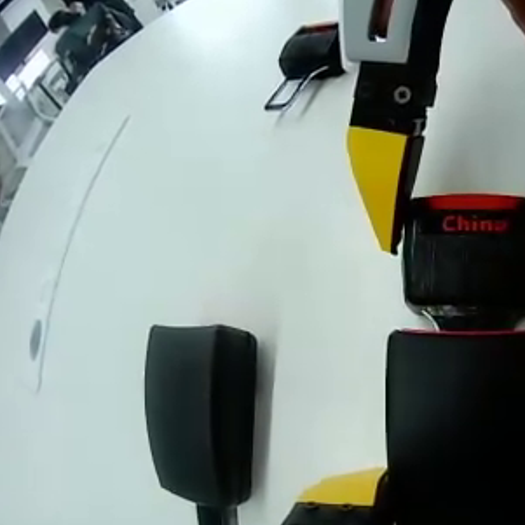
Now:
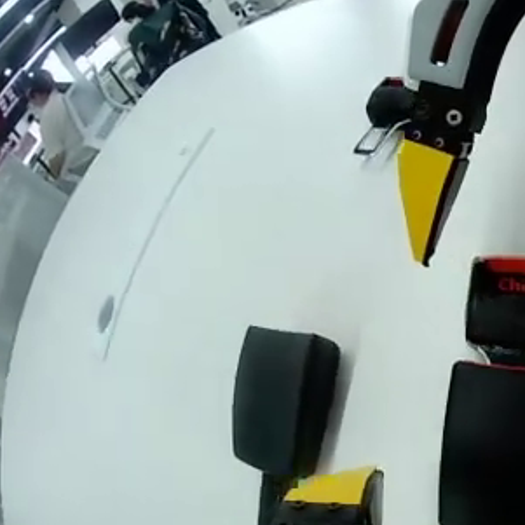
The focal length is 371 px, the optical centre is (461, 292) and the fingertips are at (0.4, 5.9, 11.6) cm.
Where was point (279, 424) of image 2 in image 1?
[194, 440]
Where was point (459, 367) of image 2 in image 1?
[398, 337]
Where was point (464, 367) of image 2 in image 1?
[406, 337]
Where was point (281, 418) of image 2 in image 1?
[195, 432]
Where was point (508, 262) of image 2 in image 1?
[452, 198]
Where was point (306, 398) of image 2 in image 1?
[218, 404]
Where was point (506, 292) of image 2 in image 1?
[453, 232]
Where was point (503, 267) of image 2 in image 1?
[446, 204]
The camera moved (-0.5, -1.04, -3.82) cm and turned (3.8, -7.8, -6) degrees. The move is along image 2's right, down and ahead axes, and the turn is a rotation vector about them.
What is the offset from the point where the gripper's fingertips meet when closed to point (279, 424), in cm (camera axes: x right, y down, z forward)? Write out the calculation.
Same point in image 1: (194, 440)
Lens distortion: too large to triangulate
Depth ~ 15.5 cm
Right of the camera ~ -8.7 cm
Down from the camera ~ 6.4 cm
From the fingertips = (right, down, depth) - fingertips = (-8.7, 6.4, 15.5) - (0.4, 5.9, 11.6) = (-9.1, 0.5, 3.9) cm
Between the fingers? no
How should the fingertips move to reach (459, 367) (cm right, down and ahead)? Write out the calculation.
Same point in image 1: (398, 337)
Lens distortion: small
Corrected for the turn = (398, 337) rotated by (-3.8, 7.8, 6) degrees = (443, 357)
Shift in x = 443 - 459 = -16 px
Pixels from centre = 443 - 461 = -18 px
Depth = (focal length * move right - pixels from centre * move ahead) / shift = (371 * (-0.5) - (-18) * (-3.82)) / (-16) = (-185.5 - 68.76) / (-16) = -254.26 / (-16) = 15.9 cm
Right of the camera = (x - centre x) * depth / focal length = (459 - 461) * 15.9 / 371 = -0.1 cm
Down from the camera = (y - centre y) * depth / focal length = (367 - 292) * 15.9 / 371 = 3.2 cm
From the fingertips = (right, down, depth) - fingertips = (-0.1, 3.2, 15.9) - (0.4, 5.9, 11.6) = (-0.5, -2.7, 4.3) cm
Between the fingers? no
